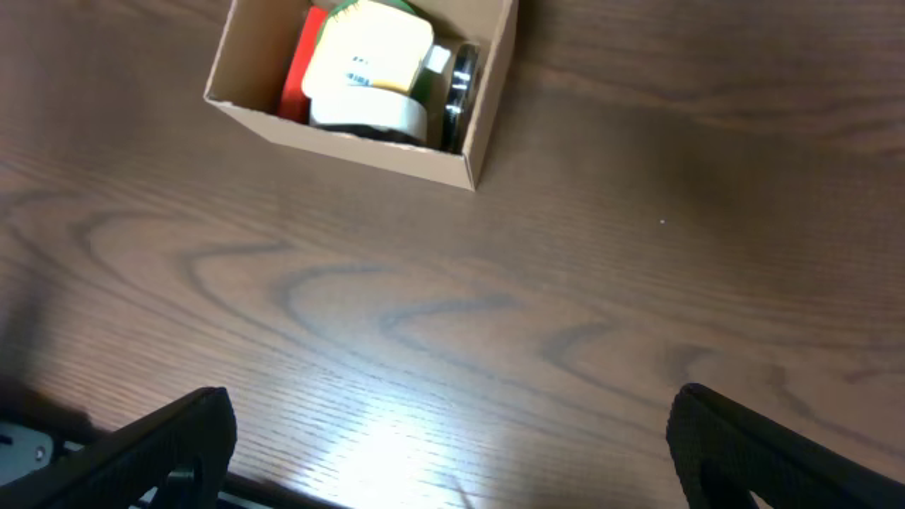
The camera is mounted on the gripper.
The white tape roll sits twelve inches from the camera.
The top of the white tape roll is four inches above the table.
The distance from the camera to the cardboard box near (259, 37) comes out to fourteen inches.
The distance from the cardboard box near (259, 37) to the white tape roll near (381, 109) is five inches.
